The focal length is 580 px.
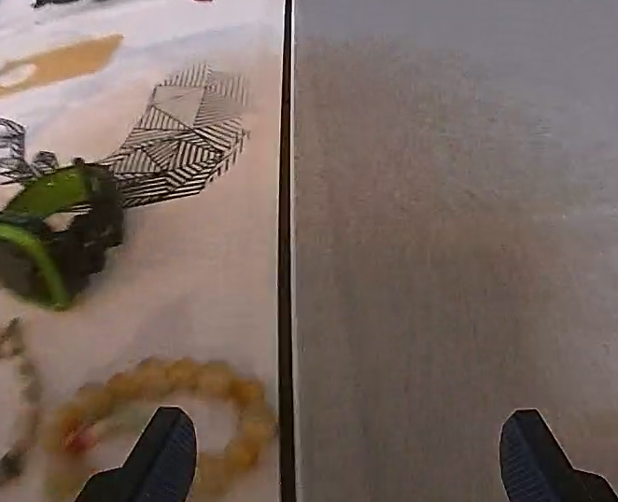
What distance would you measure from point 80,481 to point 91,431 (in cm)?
1.9

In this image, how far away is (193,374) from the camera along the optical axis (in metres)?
0.192

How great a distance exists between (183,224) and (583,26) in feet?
0.896

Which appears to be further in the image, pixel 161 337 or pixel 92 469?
pixel 161 337

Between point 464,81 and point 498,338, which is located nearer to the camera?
point 498,338

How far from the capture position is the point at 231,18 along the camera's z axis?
386 millimetres

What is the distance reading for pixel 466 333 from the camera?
18.7cm

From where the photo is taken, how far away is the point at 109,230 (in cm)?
22.6

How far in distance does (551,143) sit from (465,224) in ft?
0.224

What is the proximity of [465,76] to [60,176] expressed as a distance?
0.210 metres

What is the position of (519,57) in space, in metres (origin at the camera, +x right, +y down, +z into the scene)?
(0.118, -0.111, 0.298)

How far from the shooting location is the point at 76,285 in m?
0.217

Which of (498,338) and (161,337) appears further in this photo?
(161,337)

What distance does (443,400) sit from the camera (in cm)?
17.1

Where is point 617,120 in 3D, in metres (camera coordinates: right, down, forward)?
(0.151, -0.065, 0.250)

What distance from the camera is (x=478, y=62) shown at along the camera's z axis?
0.300 meters

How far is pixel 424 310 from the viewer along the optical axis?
7.71 inches

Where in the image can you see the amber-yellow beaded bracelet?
[256,420]
